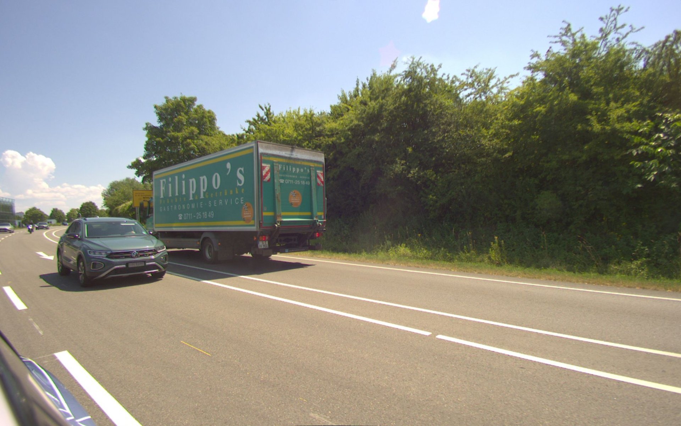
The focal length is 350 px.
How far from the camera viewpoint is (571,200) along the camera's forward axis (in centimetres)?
1136

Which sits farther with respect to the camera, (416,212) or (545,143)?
(416,212)

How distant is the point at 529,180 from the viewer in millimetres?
12425

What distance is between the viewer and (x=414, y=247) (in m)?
13.9

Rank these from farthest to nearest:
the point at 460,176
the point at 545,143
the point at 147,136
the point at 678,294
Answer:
the point at 147,136 → the point at 460,176 → the point at 545,143 → the point at 678,294

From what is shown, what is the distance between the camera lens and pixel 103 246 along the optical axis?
9184mm

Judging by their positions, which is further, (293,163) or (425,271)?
(425,271)

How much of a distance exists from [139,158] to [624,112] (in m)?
35.5

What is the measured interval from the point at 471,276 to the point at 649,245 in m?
5.33

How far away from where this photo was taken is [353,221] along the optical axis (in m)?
10.6

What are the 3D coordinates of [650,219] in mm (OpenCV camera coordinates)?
(9288, 235, 10435)

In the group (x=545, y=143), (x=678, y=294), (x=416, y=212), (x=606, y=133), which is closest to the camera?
(x=678, y=294)

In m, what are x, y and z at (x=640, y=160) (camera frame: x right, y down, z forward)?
(9.51, -1.55, 11.01)

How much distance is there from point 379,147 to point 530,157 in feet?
21.4

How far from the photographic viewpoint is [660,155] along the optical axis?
30.2 ft

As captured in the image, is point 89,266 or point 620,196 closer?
point 89,266

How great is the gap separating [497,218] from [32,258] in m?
19.7

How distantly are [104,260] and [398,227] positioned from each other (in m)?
11.1

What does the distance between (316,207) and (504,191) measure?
7.64 meters

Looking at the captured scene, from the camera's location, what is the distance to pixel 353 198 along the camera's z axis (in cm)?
1062

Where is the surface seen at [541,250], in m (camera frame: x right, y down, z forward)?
(6.51, 1.19, 11.19)

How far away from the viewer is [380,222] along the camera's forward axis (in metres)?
17.1

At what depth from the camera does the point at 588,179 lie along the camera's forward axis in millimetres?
11613
